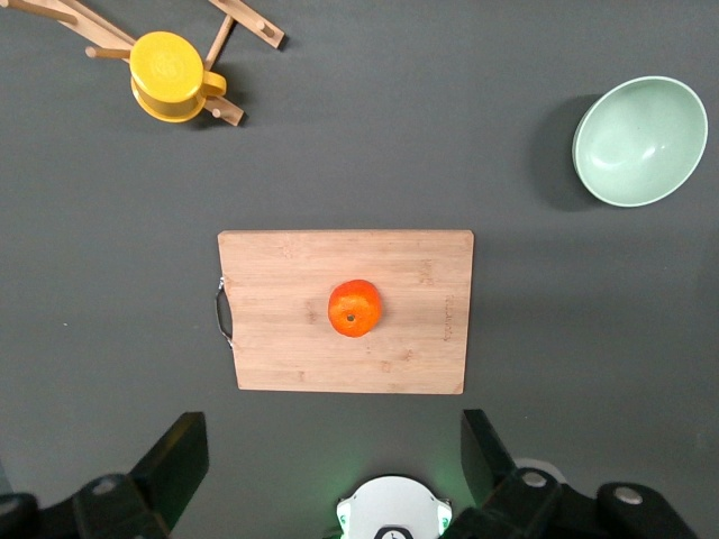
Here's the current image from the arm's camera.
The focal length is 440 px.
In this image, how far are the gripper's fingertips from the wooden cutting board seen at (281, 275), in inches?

Something like 17.1 in.

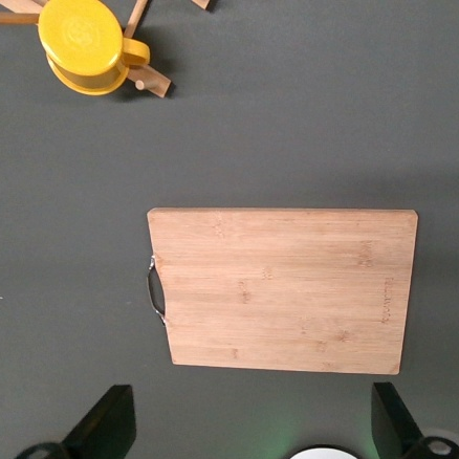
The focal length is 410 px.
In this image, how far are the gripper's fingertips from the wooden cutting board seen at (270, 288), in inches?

Something like 14.6 in.

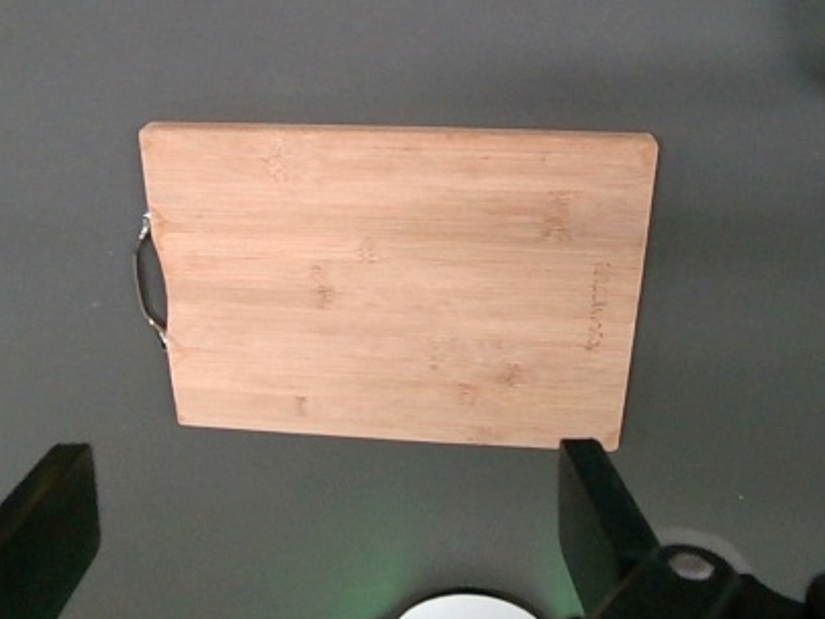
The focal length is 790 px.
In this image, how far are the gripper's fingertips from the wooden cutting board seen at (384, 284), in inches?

Something like 14.8 in.

